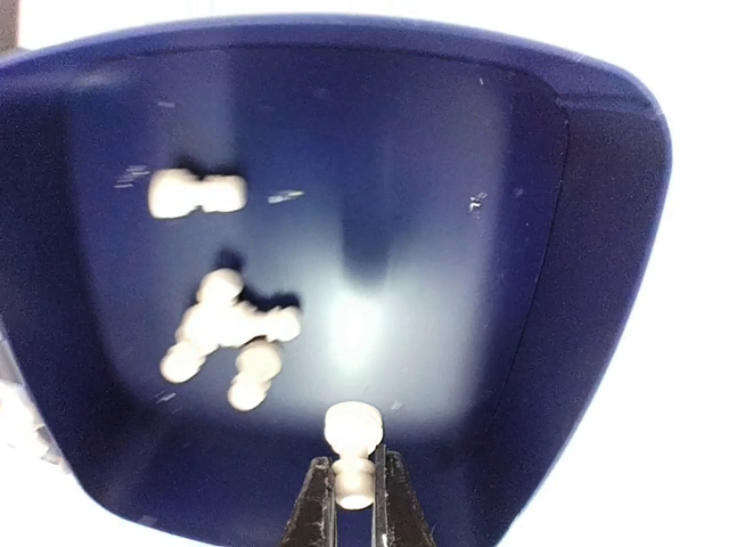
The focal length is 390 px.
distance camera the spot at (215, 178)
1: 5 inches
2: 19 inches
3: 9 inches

1

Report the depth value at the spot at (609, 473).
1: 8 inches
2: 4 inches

1

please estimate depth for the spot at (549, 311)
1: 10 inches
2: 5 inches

2

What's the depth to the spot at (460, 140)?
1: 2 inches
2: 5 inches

2

